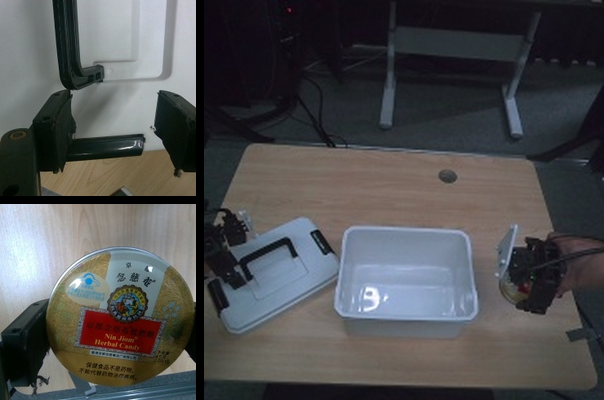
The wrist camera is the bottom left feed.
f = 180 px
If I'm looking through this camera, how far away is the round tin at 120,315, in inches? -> Roughly 2.8 in
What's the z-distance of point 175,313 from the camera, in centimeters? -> Roughly 7.3 cm
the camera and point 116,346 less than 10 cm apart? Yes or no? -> Yes
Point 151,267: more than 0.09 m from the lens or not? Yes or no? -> No
